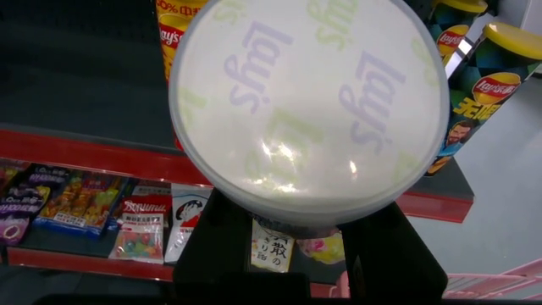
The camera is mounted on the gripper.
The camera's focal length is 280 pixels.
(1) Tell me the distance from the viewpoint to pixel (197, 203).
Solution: 75.4cm
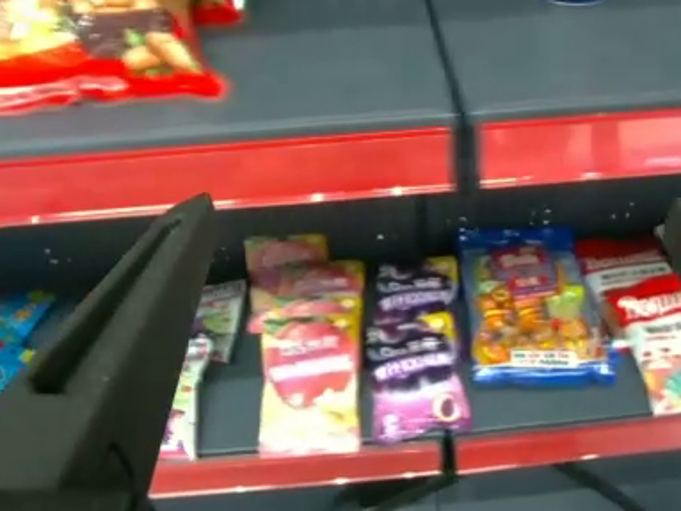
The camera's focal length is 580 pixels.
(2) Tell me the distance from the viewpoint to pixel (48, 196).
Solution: 38.7cm
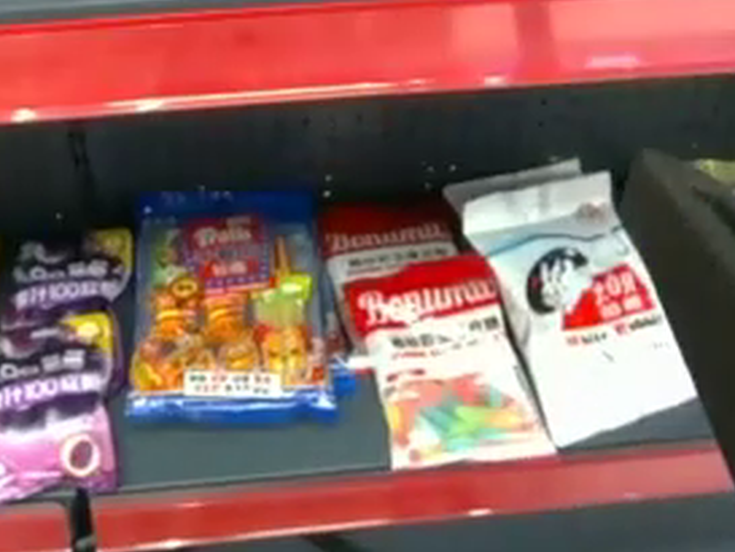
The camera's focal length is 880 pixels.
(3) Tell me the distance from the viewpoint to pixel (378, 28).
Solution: 37.1cm
